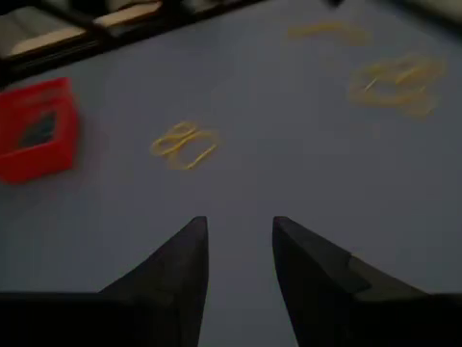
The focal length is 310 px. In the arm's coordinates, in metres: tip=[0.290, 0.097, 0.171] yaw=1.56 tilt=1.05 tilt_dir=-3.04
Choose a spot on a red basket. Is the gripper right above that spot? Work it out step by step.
Red basket: pixel (14, 163)
Spot straight below the gripper: (272, 342)
Error right in the picture ~ -0.285 m
Error up in the picture ~ 0.195 m
Picture right, in the arm's axes = (cos(yaw), sin(yaw)) = (cos(1.56), sin(1.56)) = (0.011, 1.000)
Picture up, in the arm's axes = (-sin(yaw), cos(yaw)) = (-1.000, 0.011)
Move = error right * picture right + error up * picture up = -0.285 * (0.011, 1.000) + 0.195 * (-1.000, 0.011) = (-0.198, -0.283) m
New position = tip + move = (0.290, 0.097) + (-0.198, -0.283) = (0.092, -0.186) m
Distance to move = sqrt((-0.198)**2 + (-0.283)**2) = 0.345 m
Lined up (within 0.02 m)? 0.345 >= 0.02, so no
